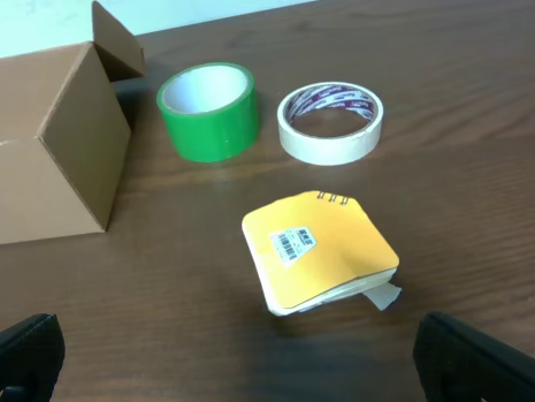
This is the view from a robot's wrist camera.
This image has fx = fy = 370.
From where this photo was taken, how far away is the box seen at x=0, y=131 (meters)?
0.375 meters.
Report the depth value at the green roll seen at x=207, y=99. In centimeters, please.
36.9 centimeters.
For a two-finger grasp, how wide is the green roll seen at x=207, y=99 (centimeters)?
7.9 centimeters.
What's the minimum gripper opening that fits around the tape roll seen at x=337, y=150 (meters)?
0.083 meters.
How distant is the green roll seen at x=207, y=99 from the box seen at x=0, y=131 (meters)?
0.213 meters.
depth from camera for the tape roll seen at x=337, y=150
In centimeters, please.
30.1 centimeters.
